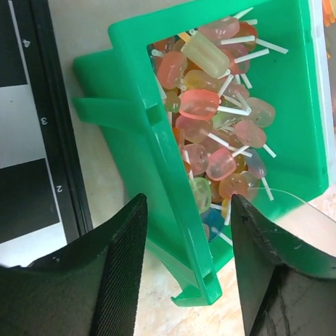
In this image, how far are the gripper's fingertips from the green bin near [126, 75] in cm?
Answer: 6.6
